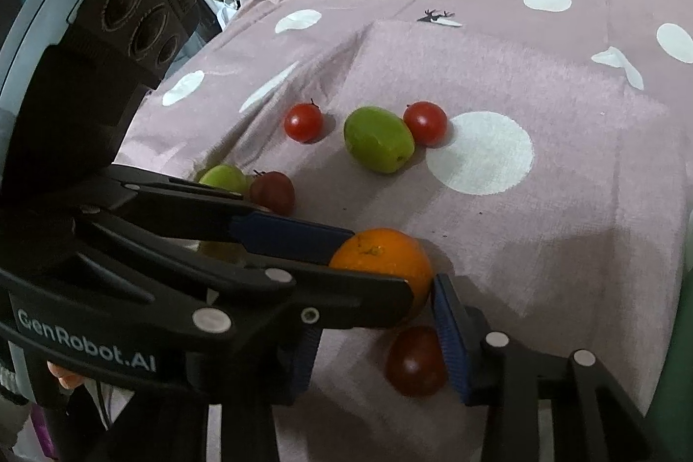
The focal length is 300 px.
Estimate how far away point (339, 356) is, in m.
0.126
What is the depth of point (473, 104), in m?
0.201
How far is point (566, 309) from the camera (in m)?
0.108
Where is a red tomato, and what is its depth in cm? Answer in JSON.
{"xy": [425, 119], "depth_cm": 17.5}
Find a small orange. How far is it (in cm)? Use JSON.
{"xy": [387, 252], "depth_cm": 11.0}
